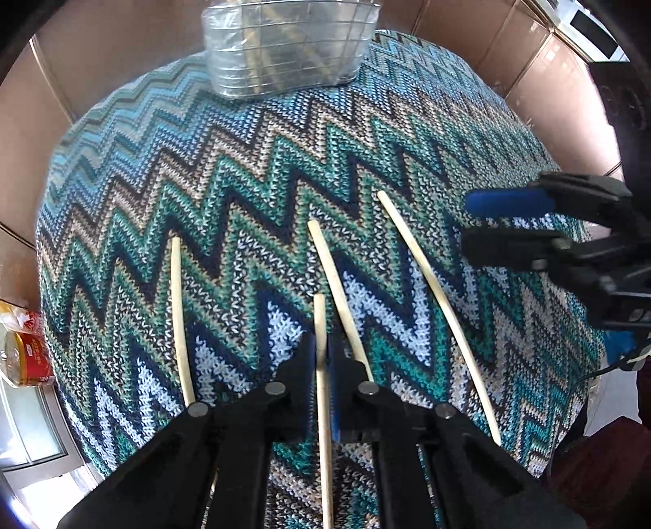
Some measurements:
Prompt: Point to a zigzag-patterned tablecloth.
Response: column 252, row 171

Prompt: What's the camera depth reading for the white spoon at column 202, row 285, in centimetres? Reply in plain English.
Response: I can't answer that: there isn't a white spoon in the photo.

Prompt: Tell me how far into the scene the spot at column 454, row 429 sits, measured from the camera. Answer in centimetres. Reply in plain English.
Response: Roughly 5.7 cm.

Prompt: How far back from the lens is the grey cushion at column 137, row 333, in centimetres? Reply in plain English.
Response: I don't see a grey cushion.

